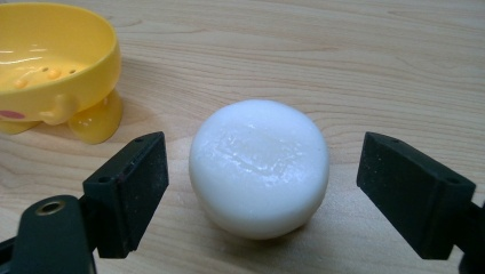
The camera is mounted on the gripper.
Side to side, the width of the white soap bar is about 59mm.
